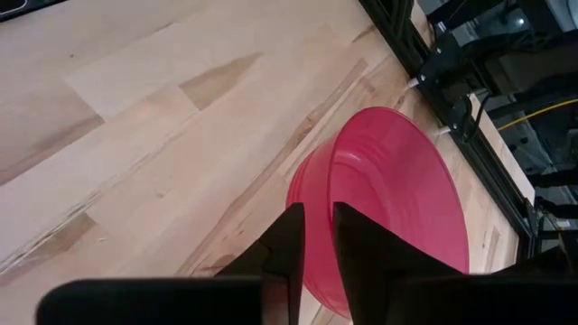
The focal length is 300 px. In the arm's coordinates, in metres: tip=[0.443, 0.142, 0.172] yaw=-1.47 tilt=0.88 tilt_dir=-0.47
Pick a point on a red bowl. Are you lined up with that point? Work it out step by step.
Red bowl: pixel (376, 170)
Where the gripper would land if lowered vertically: (190, 246)
Error right in the image ≈ 0.064 m
Error up in the image ≈ 0.039 m
Image right, in the arm's axes = (cos(yaw), sin(yaw)) = (cos(-1.47), sin(-1.47)) = (0.101, -0.995)
Image up, in the arm's axes = (-sin(yaw), cos(yaw)) = (0.995, 0.101)
Move = error right × image right + error up × image up = 0.064 × (0.101, -0.995) + 0.039 × (0.995, 0.101) = (0.045, -0.060) m
Goal = tip + move = (0.443, 0.142) + (0.045, -0.060) = (0.488, 0.082) m
Distance to move = √(0.045² + (-0.060)²) = 0.075 m
Lined up (within 0.02 m)? 0.075 ≥ 0.02, so no
